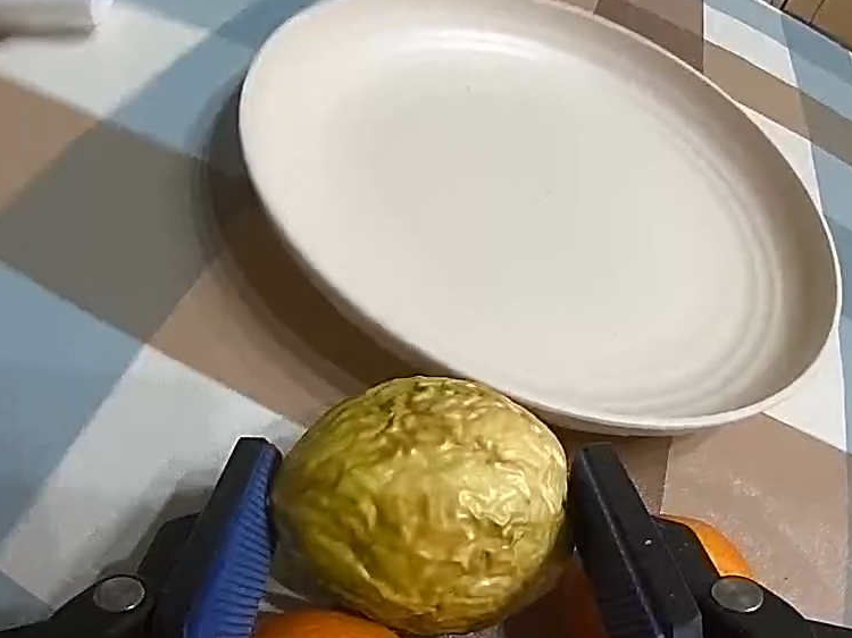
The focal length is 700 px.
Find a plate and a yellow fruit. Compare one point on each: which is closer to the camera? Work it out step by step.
Plate: pixel (497, 175), depth ~ 22.7 cm
Yellow fruit: pixel (422, 497), depth ~ 10.2 cm
Comparison: 10.2 < 22.7
Answer: yellow fruit
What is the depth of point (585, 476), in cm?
10.8
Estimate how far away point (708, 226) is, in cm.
23.6
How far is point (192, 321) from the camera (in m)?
0.168
